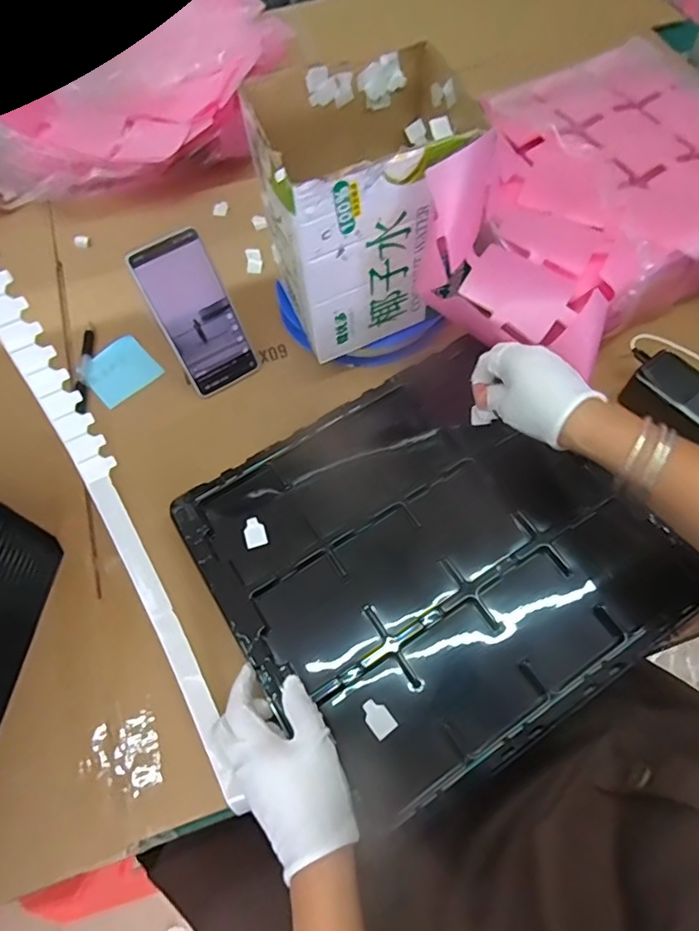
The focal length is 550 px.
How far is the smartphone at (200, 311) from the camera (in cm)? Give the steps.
Opposite edges: (159, 241), (228, 386)
Actual size across the view ≈ 17.0 cm
Size in the image = √((228 − 159)² + (386 − 241)²) = 161 px
Distance = focal length × actual size / size in the image = 550 × 17.0 / 161 = 58.1 cm
